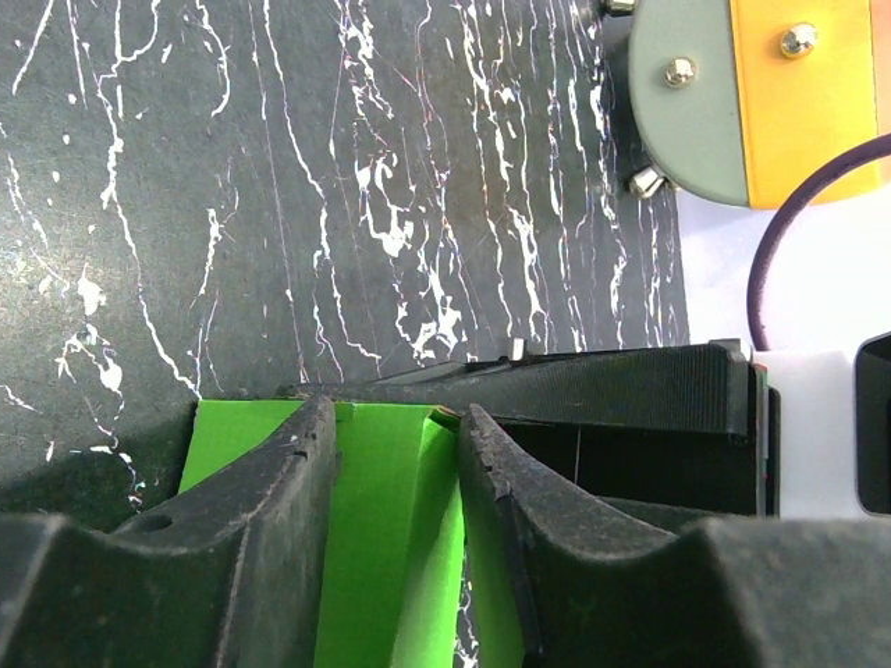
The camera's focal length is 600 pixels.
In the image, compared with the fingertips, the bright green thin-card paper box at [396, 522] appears lower.
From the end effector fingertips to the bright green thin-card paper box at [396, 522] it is 27 mm.
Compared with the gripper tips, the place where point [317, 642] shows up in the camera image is lower.
